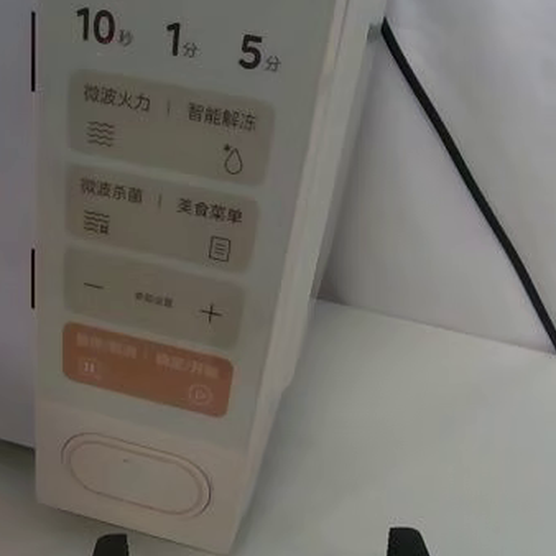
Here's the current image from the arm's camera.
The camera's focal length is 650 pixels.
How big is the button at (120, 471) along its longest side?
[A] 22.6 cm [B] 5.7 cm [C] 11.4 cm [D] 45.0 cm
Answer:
B
